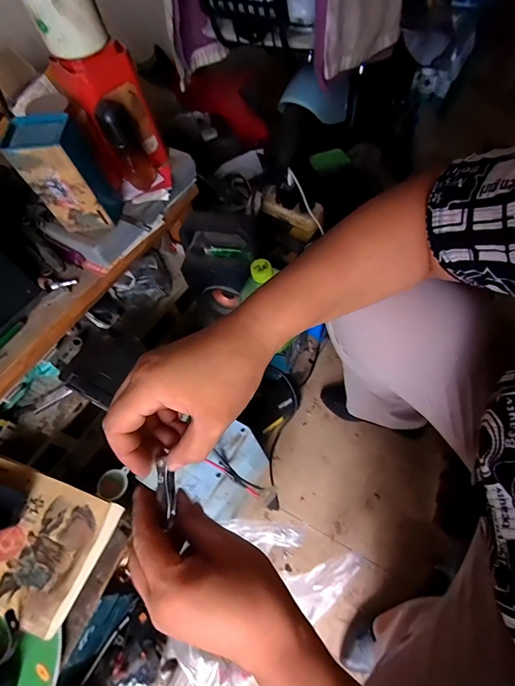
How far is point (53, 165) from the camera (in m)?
0.435
